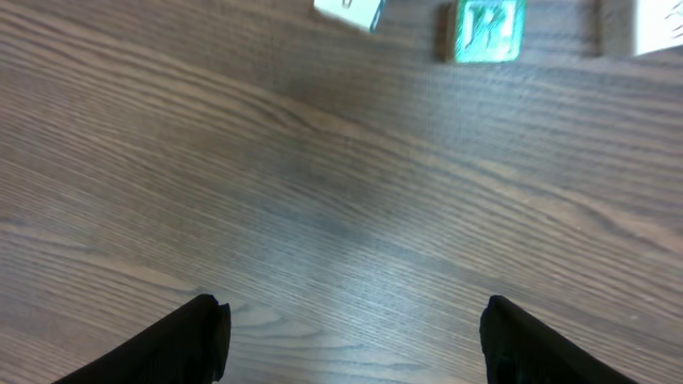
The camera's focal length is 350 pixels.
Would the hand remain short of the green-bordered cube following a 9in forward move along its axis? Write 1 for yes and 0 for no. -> 0
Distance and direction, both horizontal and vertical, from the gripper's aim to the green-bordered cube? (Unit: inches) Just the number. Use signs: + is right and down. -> (2.6, -2.9)
